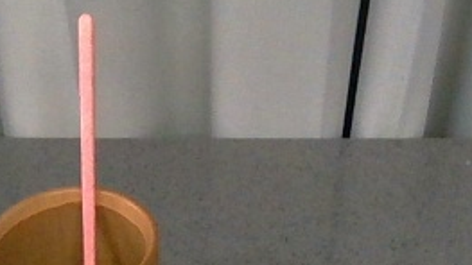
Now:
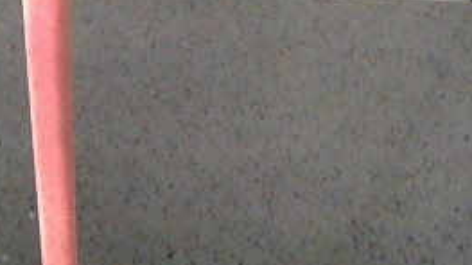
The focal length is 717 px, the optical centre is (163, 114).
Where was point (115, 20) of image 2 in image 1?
[106, 156]
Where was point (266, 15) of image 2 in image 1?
[203, 150]
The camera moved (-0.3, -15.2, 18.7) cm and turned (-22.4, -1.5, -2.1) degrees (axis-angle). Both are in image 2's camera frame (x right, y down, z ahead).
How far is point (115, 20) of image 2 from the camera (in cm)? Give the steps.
In image 1: (106, 156)
Lens distortion: small
Without the rotation = (106, 156) rotated by (22.4, 1.5, 2.1) degrees = (126, -135)
Shift in y = -135 − 20 = -155 px
Pixels from centre = -135 − 114 = -249 px
Depth = (focal length × move down − pixels from centre × move ahead) ÷ shift = (717 × (-15.2) − (-249) × 18.7) ÷ (-155) = (-10898.4 − (-4656.3)) ÷ (-155) = -6242.1 ÷ (-155) = 40.3 cm
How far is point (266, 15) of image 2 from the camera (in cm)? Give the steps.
In image 1: (203, 150)
Lens distortion: small
Without the rotation = (203, 150) rotated by (22.4, 1.5, 2.1) degrees = (229, -138)
Shift in y = -138 − 15 = -153 px
Pixels from centre = -138 − 114 = -252 px
Depth = (focal length × move down − pixels from centre × move ahead) ÷ shift = (717 × (-15.2) − (-252) × 18.7) ÷ (-153) = (-10898.4 − (-4712.4)) ÷ (-153) = -6186 ÷ (-153) = 40.4 cm
